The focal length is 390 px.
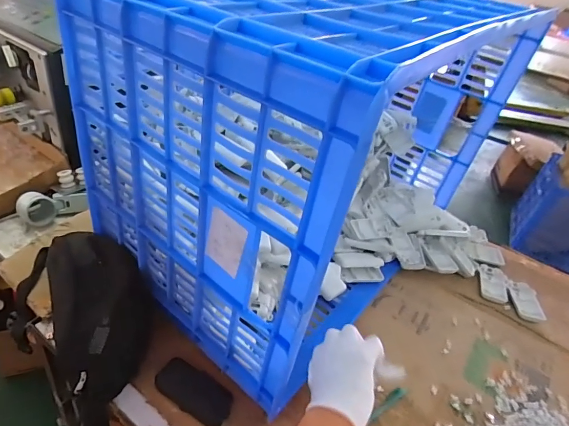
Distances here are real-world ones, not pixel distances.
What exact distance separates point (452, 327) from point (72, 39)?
0.716 metres

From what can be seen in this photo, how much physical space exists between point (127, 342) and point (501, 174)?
215.7 centimetres

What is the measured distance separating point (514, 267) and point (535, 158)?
1362 mm

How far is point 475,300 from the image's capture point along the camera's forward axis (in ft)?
2.511

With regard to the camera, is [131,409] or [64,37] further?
[131,409]

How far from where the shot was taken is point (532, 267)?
84.5 centimetres

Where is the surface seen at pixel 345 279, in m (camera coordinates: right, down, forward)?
(0.101, 0.117, 0.697)

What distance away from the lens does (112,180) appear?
520mm

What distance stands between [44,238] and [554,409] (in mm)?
835

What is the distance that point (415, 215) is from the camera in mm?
810

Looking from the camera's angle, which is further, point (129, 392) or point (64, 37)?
point (129, 392)

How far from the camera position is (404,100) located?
0.851m

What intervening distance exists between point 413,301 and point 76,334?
0.563m

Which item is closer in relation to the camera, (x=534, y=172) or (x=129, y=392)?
(x=129, y=392)

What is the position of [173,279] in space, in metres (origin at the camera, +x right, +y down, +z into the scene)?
(-0.159, 0.094, 0.533)

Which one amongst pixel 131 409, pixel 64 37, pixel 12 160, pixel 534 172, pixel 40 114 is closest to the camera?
pixel 64 37

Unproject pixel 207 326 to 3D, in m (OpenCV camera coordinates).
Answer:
(-0.108, 0.157, 0.524)

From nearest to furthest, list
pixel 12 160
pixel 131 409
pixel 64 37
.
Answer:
pixel 64 37
pixel 131 409
pixel 12 160

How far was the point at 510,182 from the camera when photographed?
6.860ft

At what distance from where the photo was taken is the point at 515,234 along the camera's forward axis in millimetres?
1941

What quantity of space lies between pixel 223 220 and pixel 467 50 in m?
0.596

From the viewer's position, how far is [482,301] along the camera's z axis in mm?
763

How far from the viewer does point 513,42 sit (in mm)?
704
